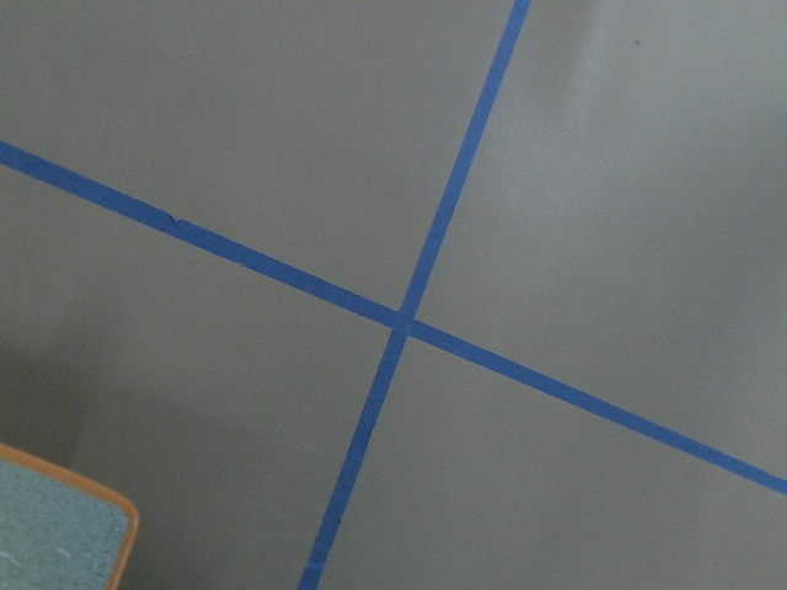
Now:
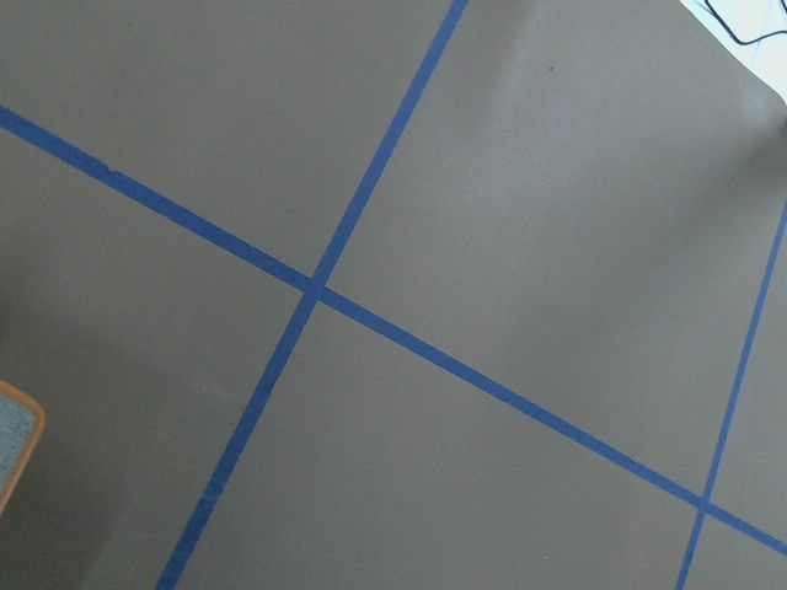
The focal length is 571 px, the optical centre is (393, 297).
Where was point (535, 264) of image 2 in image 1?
[640, 265]
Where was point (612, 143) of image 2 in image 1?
[713, 116]
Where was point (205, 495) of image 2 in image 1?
[310, 564]
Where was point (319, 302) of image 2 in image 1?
[409, 338]
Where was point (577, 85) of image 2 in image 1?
[668, 56]
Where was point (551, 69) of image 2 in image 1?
[637, 42]
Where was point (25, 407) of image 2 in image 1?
[116, 507]
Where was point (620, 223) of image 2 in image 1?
[729, 206]
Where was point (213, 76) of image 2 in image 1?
[272, 101]
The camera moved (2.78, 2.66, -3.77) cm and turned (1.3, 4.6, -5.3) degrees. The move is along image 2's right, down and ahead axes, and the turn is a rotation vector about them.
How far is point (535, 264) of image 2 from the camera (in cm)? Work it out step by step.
In image 1: (640, 265)
Lens distortion: small
With the camera's turn undone = (640, 265) rotated by (-1.3, -4.6, 5.3) degrees = (588, 299)
Disparity in x = 588 − 535 = 53 px
Pixels from centre = 588 − 393 = 195 px
Depth = (focal length × move right − pixels from centre × move ahead) / disparity = (571 × 2.78 − 195 × (-3.77)) / 53 = (1587.38 − (-735.15)) / 53 = 2322.53 / 53 = 43.8 cm
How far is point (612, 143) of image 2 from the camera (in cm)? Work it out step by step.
In image 1: (713, 116)
Lens distortion: small
With the camera's turn undone = (713, 116) rotated by (-1.3, -4.6, 5.3) degrees = (667, 164)
Disparity in x = 667 − 612 = 55 px
Pixels from centre = 667 − 393 = 274 px
Depth = (focal length × move right − pixels from centre × move ahead) / disparity = (571 × 2.78 − 274 × (-3.77)) / 55 = (1587.38 − (-1032.98)) / 55 = 2620.36 / 55 = 47.6 cm
